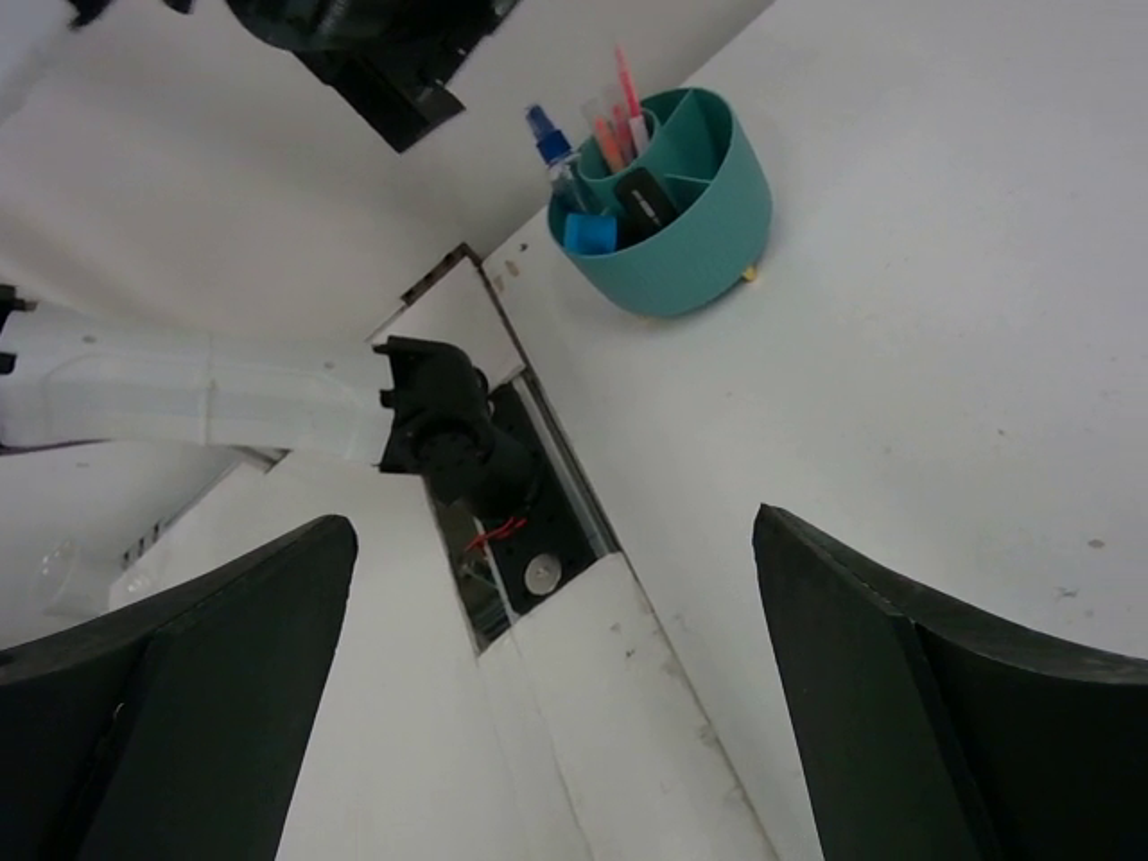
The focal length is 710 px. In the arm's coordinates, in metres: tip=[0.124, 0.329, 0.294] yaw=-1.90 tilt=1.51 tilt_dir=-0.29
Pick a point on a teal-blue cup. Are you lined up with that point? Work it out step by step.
Teal-blue cup: pixel (700, 156)
Going straight down, the gripper lands at: (879, 752)
Error right in the picture ≈ -0.011 m
Error up in the picture ≈ 0.401 m
Picture right, in the arm's axes = (cos(yaw), sin(yaw)) = (cos(-1.90), sin(-1.90)) = (-0.323, -0.946)
Picture up, in the arm's axes = (-sin(yaw), cos(yaw)) = (0.946, -0.323)
Move = error right × picture right + error up × picture up = -0.011 × (-0.323, -0.946) + 0.401 × (0.946, -0.323) = (0.383, -0.119) m
Goal = tip + move = (0.124, 0.329) + (0.383, -0.119) = (0.507, 0.210) m
Length of the move = √(0.383² + (-0.119)²) = 0.401 m
Lined up (within 0.02 m)? 0.401 ≥ 0.02, so no
